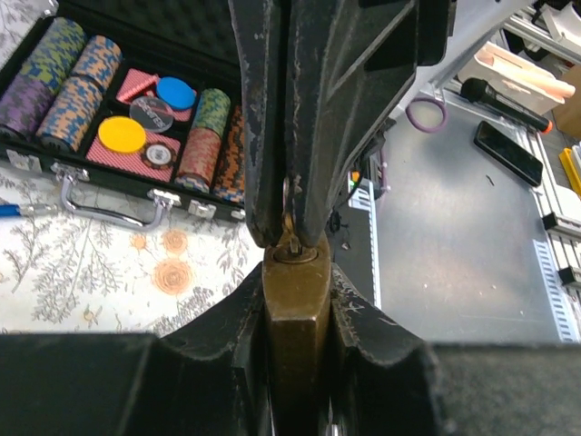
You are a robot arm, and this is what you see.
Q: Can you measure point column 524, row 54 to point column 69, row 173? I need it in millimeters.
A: The distance is about 1290 mm.
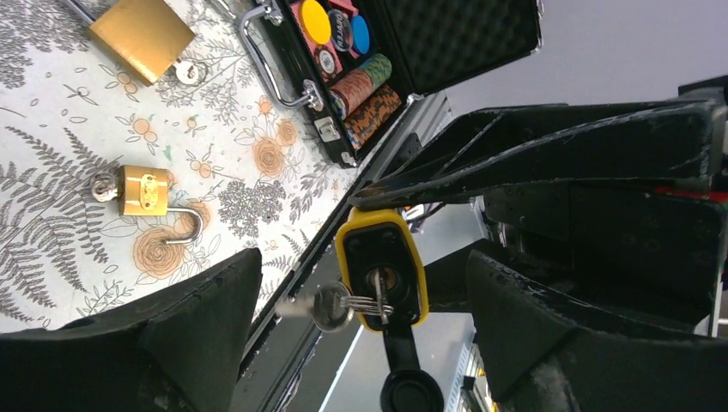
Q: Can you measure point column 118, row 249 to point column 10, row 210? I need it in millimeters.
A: The distance is about 63 mm.
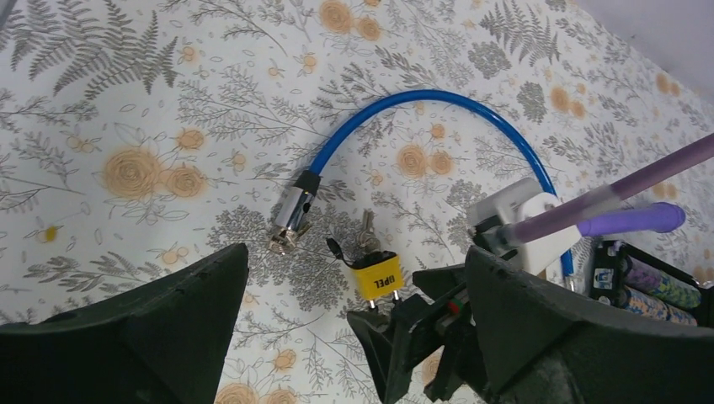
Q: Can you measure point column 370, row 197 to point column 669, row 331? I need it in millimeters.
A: The distance is about 336 mm.
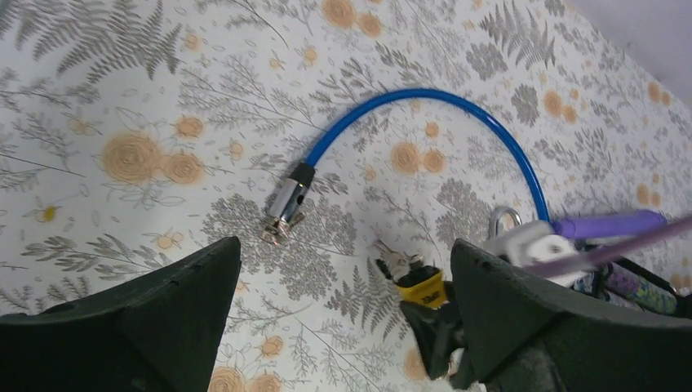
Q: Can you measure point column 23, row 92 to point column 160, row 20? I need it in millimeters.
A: The distance is about 123 mm.
